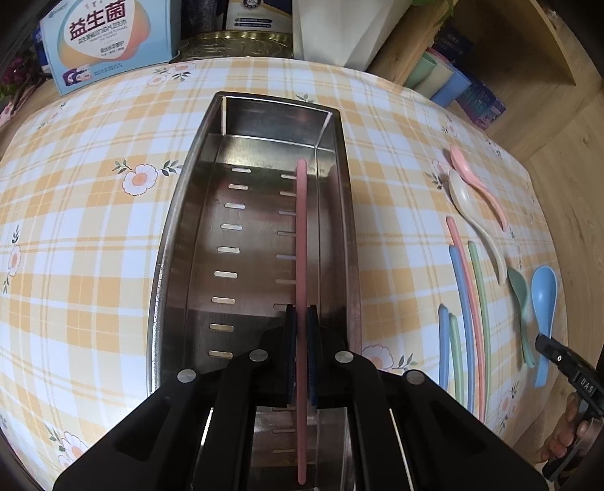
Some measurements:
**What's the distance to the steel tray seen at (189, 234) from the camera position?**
12.0 cm

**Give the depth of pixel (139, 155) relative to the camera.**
14.7 cm

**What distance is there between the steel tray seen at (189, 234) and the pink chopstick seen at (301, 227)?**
7.3 cm

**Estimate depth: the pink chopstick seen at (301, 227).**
15.7 cm

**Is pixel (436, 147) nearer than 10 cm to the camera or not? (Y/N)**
N

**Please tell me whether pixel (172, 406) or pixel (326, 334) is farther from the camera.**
pixel (326, 334)

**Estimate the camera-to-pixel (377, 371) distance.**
6.9 cm

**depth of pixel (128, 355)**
10.1 cm

